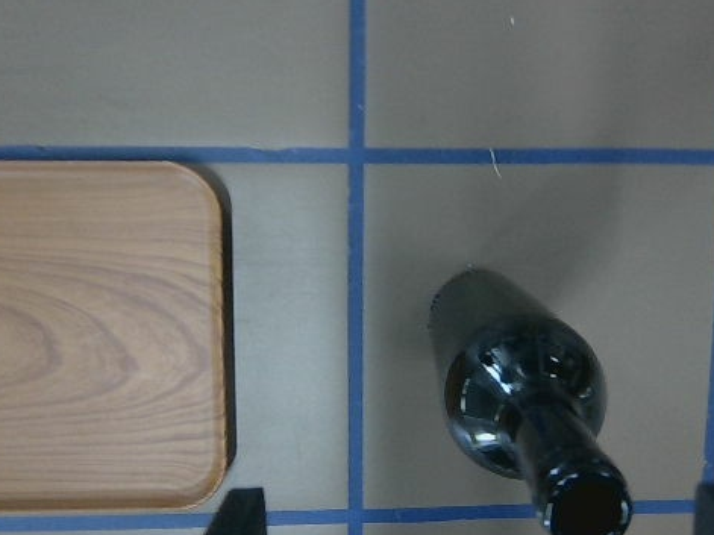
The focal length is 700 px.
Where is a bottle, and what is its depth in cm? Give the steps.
Position in the image: (523, 381)
Edge pixels: (449, 429), (605, 394)
Size in pixels = √((605 - 449)² + (429 - 394)²) = 160 px
Actual size ≈ 6.9 cm
Distance = focal length × actual size / size in pixels = 700 × 6.9 / 160 = 30.2 cm
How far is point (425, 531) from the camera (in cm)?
47.3
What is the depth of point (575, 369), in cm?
29.6
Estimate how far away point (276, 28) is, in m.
0.43
